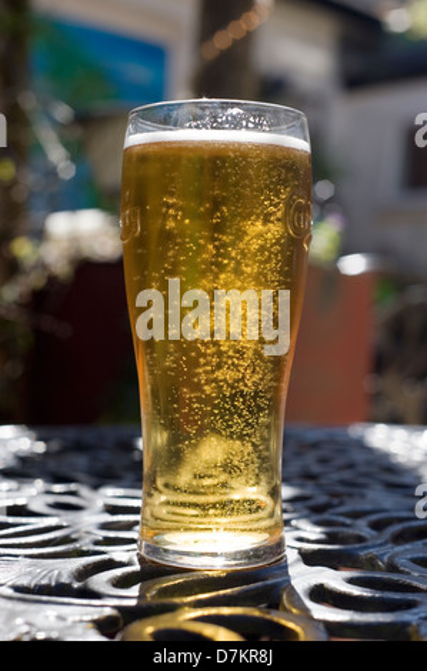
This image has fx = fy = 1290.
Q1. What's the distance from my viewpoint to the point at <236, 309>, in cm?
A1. 44.2

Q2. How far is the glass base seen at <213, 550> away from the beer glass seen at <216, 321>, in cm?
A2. 7.7

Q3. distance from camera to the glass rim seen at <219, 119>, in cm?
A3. 44.4

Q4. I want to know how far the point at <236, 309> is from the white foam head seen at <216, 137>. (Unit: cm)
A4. 5.9

